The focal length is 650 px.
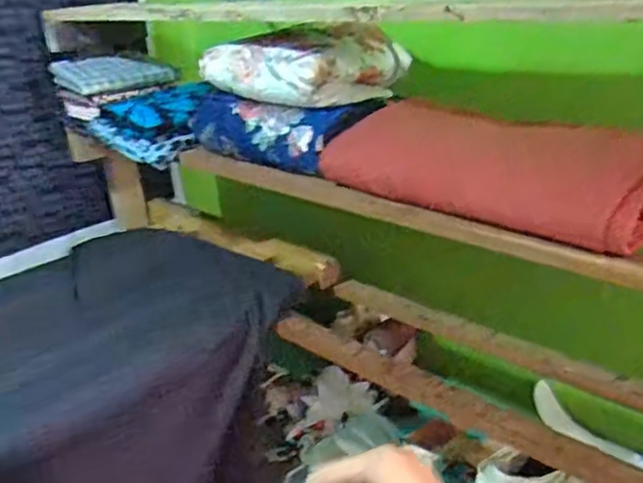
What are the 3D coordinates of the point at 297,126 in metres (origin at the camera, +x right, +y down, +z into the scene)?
(-0.031, -0.150, 0.847)

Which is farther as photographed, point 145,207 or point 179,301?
point 145,207

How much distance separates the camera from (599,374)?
0.805 meters

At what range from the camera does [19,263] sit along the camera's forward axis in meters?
1.235

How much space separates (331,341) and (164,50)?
2.810 ft

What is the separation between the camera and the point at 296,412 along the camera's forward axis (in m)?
1.121

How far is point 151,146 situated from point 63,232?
45.2cm

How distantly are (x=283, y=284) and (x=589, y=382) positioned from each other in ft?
1.474

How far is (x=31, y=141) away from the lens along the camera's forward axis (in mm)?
1287

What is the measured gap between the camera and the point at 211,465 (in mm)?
906

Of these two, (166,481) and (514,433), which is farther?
(166,481)

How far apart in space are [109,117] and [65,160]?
34.2cm

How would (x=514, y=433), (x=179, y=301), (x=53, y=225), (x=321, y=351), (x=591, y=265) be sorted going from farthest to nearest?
1. (x=53, y=225)
2. (x=179, y=301)
3. (x=321, y=351)
4. (x=514, y=433)
5. (x=591, y=265)

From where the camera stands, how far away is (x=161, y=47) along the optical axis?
56.69 inches

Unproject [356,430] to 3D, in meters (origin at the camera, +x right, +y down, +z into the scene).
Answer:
(0.054, 0.296, 1.010)

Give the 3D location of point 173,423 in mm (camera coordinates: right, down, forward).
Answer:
(-207, 255, 907)

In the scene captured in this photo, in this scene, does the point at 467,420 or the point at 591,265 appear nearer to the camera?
the point at 591,265

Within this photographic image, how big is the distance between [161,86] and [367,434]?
69.9cm

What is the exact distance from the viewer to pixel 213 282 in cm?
103.6

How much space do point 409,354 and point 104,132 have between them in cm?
69.8

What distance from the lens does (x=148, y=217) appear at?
1.413m

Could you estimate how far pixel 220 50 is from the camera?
37.71 inches

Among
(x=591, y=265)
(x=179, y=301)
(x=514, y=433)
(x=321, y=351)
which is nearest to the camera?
(x=591, y=265)
